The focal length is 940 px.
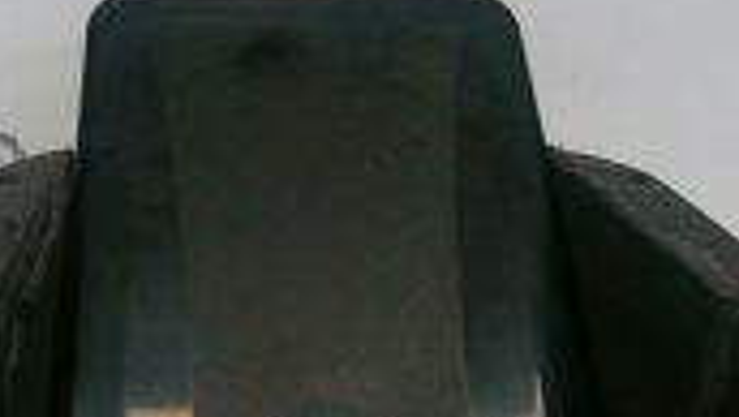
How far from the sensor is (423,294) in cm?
8.6

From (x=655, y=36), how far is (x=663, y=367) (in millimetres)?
86

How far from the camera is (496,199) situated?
9.3 cm

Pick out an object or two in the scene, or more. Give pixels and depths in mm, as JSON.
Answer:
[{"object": "eraser", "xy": [311, 341], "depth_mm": 81}]

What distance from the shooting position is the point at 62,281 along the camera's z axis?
0.083m

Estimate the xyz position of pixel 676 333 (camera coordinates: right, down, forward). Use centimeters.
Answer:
(2.4, 1.0, 7.8)

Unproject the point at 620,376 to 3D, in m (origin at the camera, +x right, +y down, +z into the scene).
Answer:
(0.021, 0.014, 0.085)

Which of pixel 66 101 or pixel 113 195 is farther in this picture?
pixel 66 101

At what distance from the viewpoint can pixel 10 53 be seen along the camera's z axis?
0.136 m

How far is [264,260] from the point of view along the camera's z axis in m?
0.085

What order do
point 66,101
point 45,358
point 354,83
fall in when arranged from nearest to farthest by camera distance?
point 45,358 < point 354,83 < point 66,101

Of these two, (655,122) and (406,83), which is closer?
(406,83)

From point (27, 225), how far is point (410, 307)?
0.035 metres

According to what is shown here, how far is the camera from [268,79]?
0.315 feet

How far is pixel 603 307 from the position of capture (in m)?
0.088

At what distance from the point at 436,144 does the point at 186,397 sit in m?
0.036

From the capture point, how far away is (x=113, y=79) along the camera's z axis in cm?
9.4
